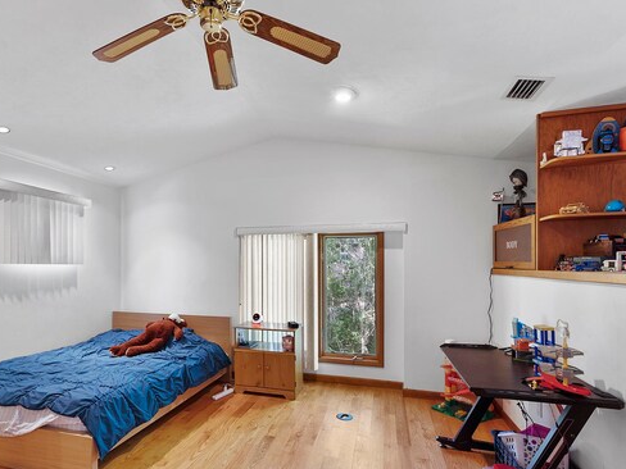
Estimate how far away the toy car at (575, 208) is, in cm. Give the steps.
Edges: (558, 211), (588, 208)
Physical size ≈ 21.2 cm
Size in pixels = √((588 - 558)² + (211 - 208)²) = 30 px
Focal length ≈ 380 px
Depth = focal length × physical size / size in pixels = 380 × 21.2 / 30 = 268.5 cm
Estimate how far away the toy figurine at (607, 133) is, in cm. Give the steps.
Edges: (605, 118), (605, 153)
Physical size ≈ 23.5 cm
Size in pixels = 153 - 118 = 35 px
Depth = focal length × physical size / size in pixels = 380 × 23.5 / 35 = 255.1 cm
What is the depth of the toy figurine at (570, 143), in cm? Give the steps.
Edges: (553, 146), (585, 145)
Physical size ≈ 22.3 cm
Size in pixels = √((585 - 553)² + (146 - 145)²) = 32 px
Depth = focal length × physical size / size in pixels = 380 × 22.3 / 32 = 264.8 cm
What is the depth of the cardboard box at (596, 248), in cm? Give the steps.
Edges: (583, 248), (613, 248)
Physical size ≈ 21.5 cm
Size in pixels = 613 - 583 = 30 px
Depth = focal length × physical size / size in pixels = 380 × 21.5 / 30 = 272.3 cm
